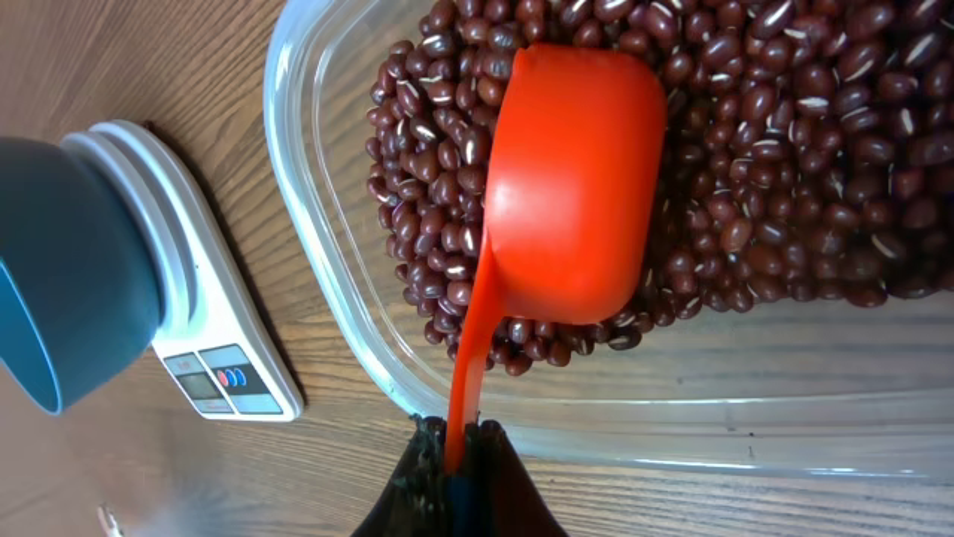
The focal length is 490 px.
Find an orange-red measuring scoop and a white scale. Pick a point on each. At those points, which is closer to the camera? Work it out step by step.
Orange-red measuring scoop: pixel (582, 124), depth ≈ 9.1 cm
White scale: pixel (213, 345), depth ≈ 31.8 cm
Compare the depths: 9.1 < 31.8
Closer to the camera: orange-red measuring scoop
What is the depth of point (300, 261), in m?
0.269
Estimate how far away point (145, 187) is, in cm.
27.2
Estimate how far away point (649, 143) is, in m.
0.093
